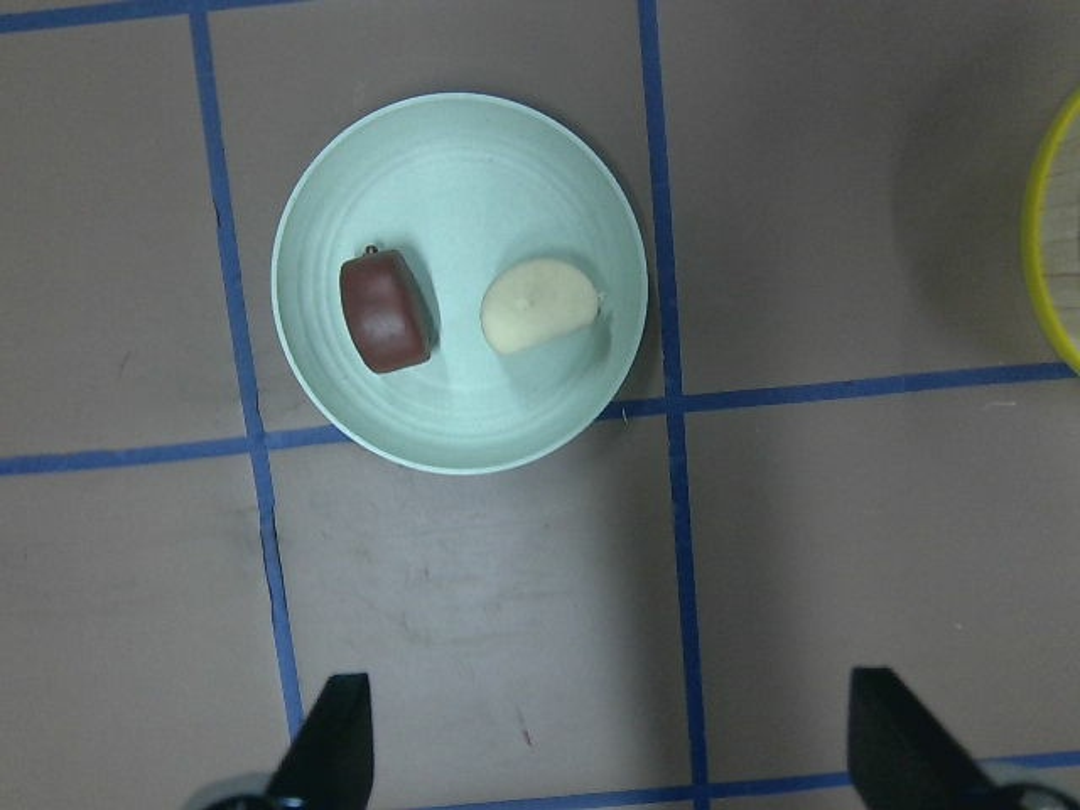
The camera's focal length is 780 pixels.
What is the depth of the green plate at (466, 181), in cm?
41.3
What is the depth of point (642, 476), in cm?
45.5
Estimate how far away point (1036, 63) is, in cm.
42.2
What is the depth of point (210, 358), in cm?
44.7
